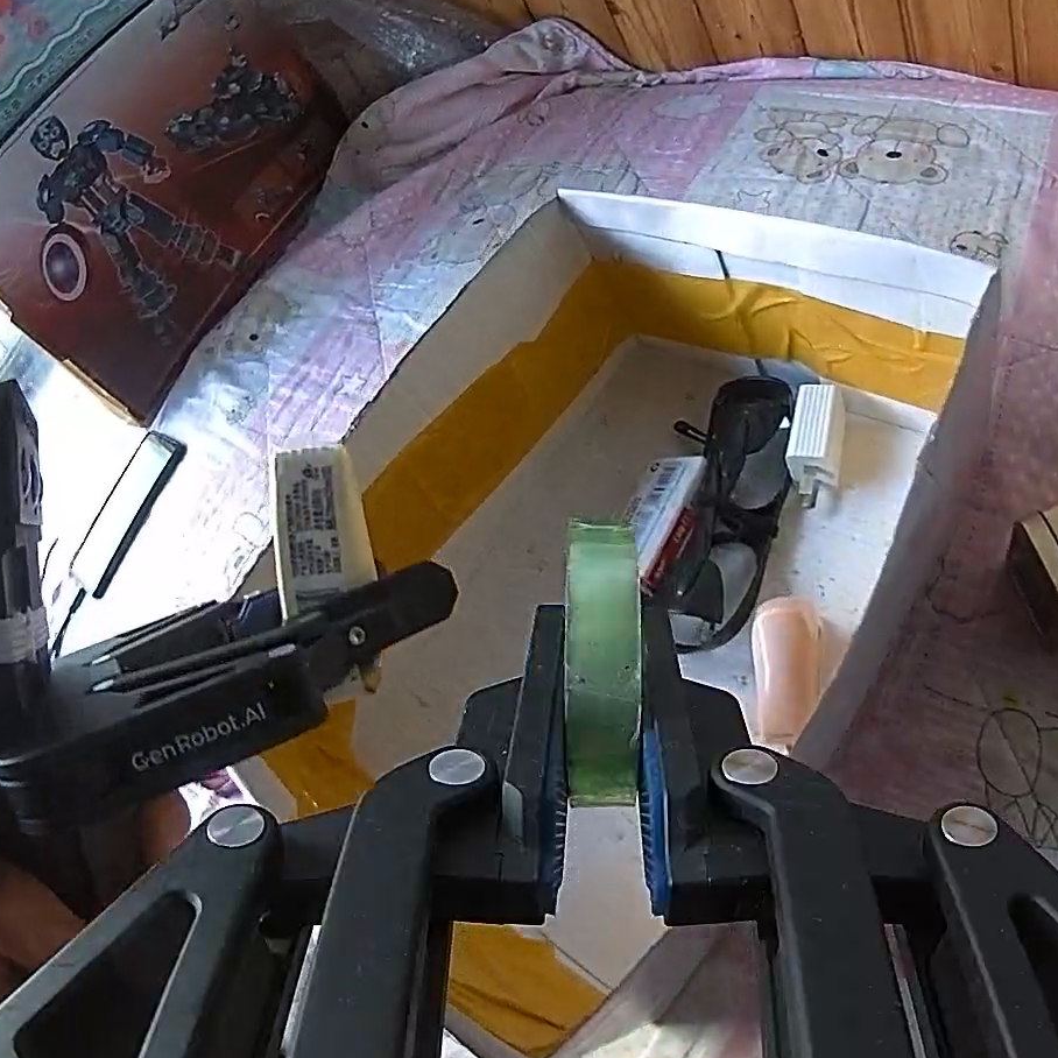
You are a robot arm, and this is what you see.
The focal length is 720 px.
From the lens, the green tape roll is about 10.7 centimeters away.
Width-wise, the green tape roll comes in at 1.0 centimeters.
